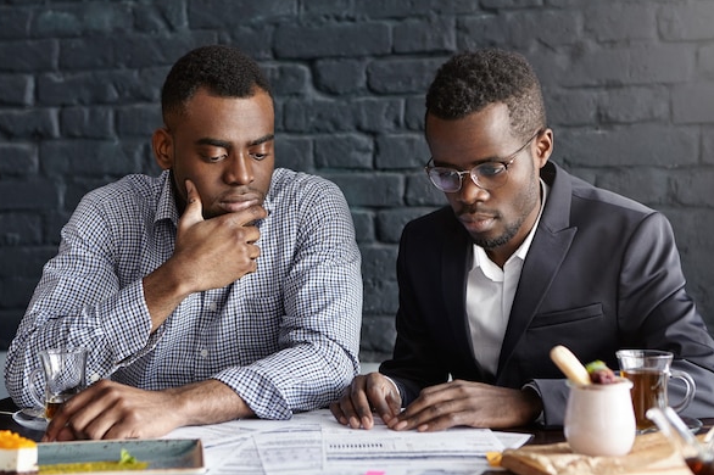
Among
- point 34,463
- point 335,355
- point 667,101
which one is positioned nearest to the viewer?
point 34,463

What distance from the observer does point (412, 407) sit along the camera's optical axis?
166 centimetres

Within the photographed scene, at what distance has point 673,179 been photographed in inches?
99.0

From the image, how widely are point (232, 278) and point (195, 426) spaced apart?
16.3 inches

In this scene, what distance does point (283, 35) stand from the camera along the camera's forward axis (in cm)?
270

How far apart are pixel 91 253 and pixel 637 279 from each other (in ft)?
3.92

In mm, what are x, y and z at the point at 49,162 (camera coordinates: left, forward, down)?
(897, 2831, -219)

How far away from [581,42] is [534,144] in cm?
62

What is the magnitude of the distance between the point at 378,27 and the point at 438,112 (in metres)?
0.73

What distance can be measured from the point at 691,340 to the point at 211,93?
1.13 m

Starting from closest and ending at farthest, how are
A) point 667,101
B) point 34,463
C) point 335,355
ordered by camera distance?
point 34,463 < point 335,355 < point 667,101

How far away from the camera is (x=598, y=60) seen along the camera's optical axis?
2532mm

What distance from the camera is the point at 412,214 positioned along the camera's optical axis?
2650 millimetres

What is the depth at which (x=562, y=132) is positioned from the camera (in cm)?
255

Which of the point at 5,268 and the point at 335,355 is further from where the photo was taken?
the point at 5,268

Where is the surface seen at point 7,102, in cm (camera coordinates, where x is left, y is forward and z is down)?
(103, 286, -40)

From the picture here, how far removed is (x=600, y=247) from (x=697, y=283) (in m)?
0.63

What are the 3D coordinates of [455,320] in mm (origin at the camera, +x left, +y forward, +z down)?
(-210, 2089, 179)

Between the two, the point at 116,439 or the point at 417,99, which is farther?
the point at 417,99

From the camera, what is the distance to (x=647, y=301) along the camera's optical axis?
1.93 meters

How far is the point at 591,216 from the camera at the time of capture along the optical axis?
2.05 m

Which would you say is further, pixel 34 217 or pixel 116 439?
pixel 34 217

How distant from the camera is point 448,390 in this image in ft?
5.50
